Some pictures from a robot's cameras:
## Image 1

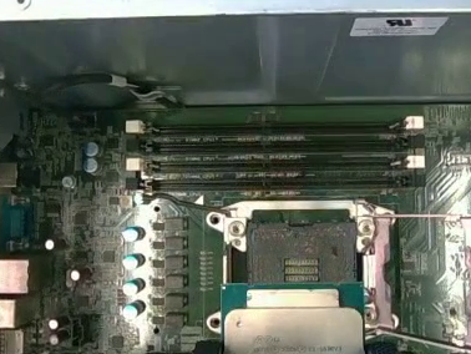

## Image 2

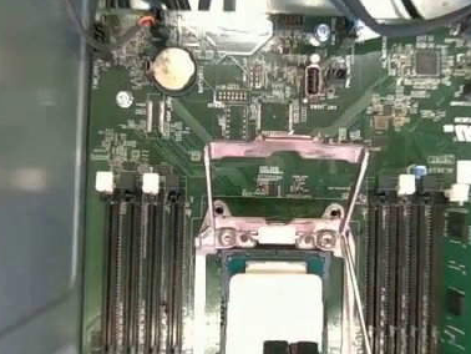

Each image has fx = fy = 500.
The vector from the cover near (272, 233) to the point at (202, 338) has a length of 59 millimetres.
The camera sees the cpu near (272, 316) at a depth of 226 millimetres.
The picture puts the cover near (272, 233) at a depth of 229 millimetres.
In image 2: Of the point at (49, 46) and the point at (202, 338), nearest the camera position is the point at (49, 46).
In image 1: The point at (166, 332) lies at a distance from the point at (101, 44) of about 159 millimetres.
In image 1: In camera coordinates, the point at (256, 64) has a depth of 202 millimetres.
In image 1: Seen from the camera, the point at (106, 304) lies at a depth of 274 millimetres.
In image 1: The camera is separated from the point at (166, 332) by 271 millimetres.
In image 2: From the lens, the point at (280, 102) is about 237 millimetres away.
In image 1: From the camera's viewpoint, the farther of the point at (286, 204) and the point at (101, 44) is the point at (286, 204).
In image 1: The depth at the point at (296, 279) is 265 millimetres.
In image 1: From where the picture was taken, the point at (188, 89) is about 246 millimetres away.
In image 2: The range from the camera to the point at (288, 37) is 238 millimetres.
